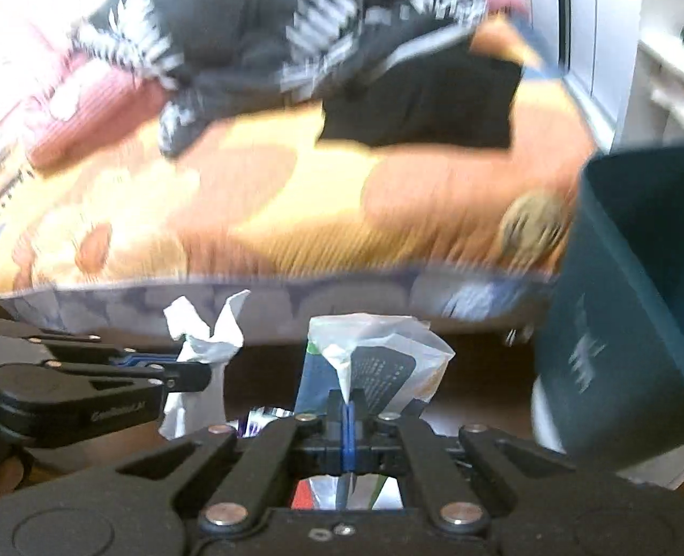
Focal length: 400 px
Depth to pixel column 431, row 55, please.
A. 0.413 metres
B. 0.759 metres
A
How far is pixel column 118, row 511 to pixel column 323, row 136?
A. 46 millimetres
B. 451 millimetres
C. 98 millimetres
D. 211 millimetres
B
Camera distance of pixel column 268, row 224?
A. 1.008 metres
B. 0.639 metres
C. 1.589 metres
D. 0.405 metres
D
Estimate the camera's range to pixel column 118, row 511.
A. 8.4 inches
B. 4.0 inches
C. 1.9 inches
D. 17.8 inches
C
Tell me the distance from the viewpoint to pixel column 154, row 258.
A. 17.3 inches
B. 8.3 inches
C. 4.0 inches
A
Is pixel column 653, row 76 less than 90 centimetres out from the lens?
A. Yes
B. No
A
